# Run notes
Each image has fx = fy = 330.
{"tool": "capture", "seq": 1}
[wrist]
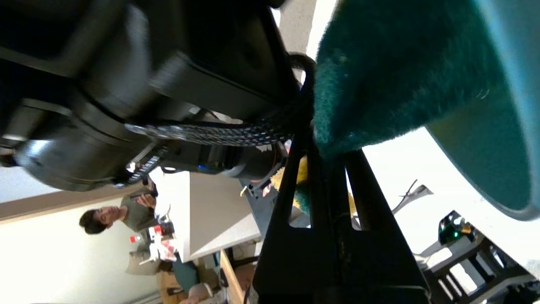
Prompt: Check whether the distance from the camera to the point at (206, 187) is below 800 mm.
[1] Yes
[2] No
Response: 2

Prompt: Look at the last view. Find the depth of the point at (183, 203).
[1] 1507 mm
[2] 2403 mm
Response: 1

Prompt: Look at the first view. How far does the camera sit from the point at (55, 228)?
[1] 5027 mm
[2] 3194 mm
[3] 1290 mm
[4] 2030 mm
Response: 2

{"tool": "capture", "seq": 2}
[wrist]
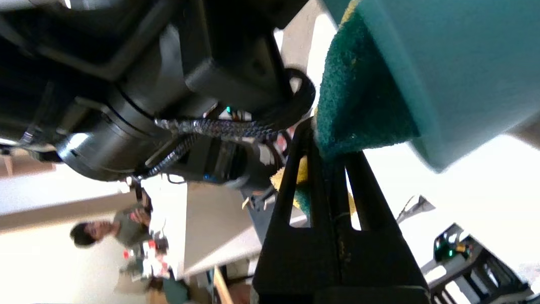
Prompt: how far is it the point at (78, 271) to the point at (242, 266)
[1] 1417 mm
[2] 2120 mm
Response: 2

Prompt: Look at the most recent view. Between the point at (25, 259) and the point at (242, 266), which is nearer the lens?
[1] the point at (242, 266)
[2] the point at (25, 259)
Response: 1

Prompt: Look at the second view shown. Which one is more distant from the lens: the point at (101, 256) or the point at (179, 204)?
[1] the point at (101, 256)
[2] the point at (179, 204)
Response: 1

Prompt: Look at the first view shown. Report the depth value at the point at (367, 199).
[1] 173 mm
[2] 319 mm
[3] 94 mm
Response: 3

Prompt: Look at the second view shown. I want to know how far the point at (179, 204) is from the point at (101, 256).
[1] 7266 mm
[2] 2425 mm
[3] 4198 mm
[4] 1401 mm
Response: 2

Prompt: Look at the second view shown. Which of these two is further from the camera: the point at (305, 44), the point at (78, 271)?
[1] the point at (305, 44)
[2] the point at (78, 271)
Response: 2

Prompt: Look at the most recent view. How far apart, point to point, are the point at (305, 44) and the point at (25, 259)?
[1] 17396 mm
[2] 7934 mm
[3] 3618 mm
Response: 3

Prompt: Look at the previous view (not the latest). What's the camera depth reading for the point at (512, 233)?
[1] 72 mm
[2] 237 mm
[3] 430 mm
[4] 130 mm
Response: 2

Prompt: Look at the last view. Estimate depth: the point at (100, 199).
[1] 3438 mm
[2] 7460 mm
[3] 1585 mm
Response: 1

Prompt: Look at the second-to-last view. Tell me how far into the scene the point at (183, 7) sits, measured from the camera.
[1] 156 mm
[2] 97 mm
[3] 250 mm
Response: 2

